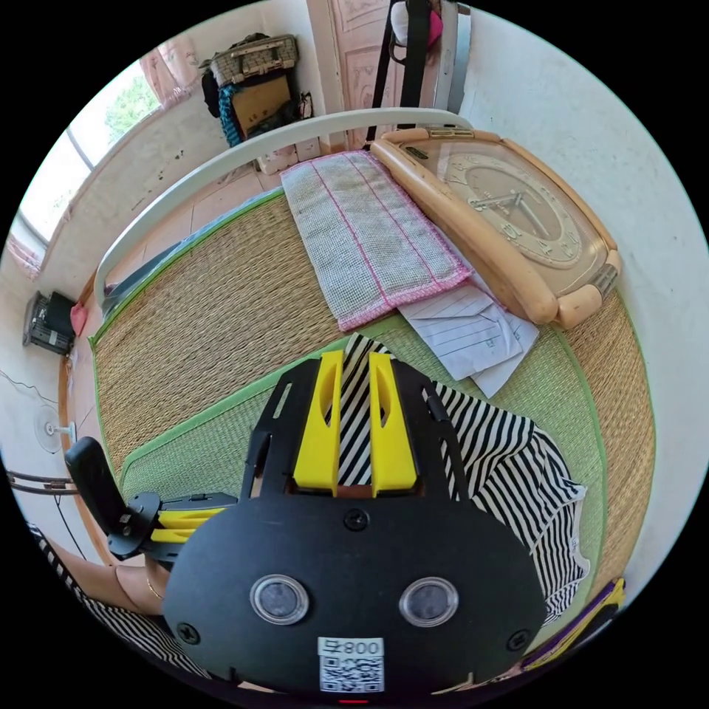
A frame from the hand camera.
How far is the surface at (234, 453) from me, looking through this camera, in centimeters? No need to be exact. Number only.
20
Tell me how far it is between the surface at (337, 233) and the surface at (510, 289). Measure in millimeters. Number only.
216
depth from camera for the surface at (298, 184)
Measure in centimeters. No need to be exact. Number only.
26
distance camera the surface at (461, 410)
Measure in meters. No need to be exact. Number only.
0.20
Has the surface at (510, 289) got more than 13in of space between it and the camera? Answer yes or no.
no
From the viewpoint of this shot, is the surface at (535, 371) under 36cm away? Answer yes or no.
yes
